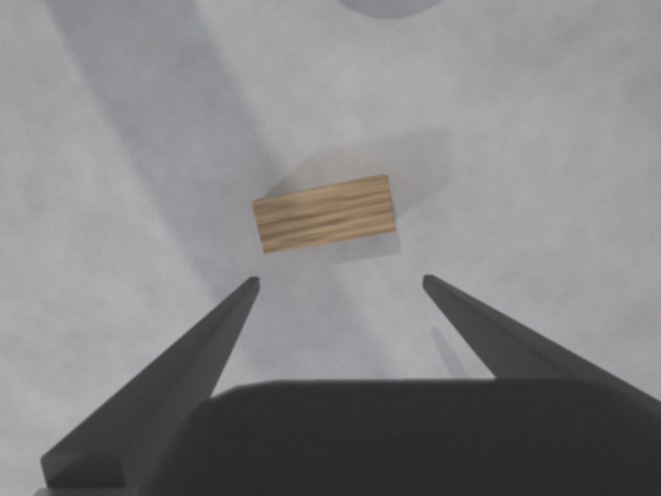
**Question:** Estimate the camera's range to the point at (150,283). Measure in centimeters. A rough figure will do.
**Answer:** 24 centimeters

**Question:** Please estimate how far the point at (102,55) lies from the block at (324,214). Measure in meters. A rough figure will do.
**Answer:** 0.19 meters

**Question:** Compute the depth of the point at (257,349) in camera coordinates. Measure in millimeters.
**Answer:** 253 millimeters

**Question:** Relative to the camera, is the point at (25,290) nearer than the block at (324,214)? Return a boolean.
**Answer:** False

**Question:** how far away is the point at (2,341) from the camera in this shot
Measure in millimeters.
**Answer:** 257 millimeters

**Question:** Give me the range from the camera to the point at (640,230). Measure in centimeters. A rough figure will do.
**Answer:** 22 centimeters

